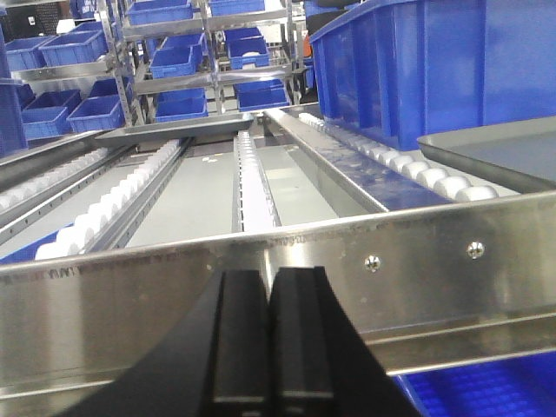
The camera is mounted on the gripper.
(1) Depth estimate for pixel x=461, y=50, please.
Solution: about 17.9 inches
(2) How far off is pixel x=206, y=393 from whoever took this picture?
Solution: about 2.7 inches
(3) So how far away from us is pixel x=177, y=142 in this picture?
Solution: about 35.6 inches
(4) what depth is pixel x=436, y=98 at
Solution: about 18.4 inches
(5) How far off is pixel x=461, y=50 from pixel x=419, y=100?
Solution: about 2.5 inches
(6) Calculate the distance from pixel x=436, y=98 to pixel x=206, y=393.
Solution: about 18.2 inches
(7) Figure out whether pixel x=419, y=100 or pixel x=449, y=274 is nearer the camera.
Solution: pixel x=449, y=274
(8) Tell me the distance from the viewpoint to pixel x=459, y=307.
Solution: about 9.3 inches
